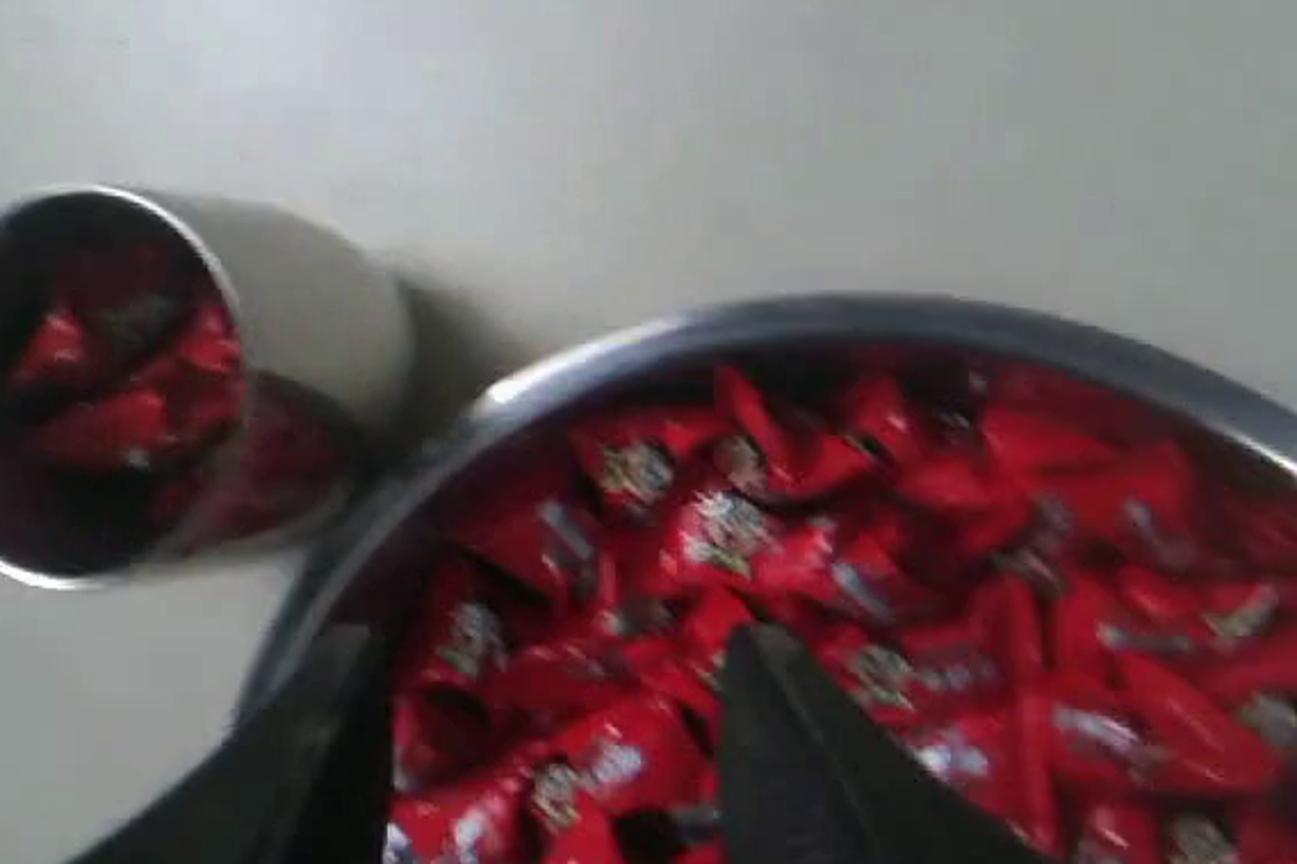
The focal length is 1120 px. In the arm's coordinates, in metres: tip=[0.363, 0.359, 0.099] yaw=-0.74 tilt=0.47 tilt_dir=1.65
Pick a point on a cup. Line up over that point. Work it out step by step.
Cup: at (297, 318)
Where the gripper would land: (725, 564)
Gap right in the image ≈ -0.062 m
Gap up in the image ≈ 0.042 m
Image right, in the arm's axes = (cos(yaw), sin(yaw)) = (cos(-0.74), sin(-0.74)) = (0.738, -0.674)
Image up, in the arm's axes = (-sin(yaw), cos(yaw)) = (0.674, 0.738)
Move = gap right × image right + gap up × image up = -0.062 × (0.738, -0.674) + 0.042 × (0.674, 0.738) = (-0.017, 0.073) m
New position = tip + move = (0.363, 0.359) + (-0.017, 0.073) = (0.346, 0.432) m
Length of the move = √((-0.017)² + 0.073²) = 0.075 m
Lined up before moving (within 0.02 m)? 0.075 ≥ 0.02, so no
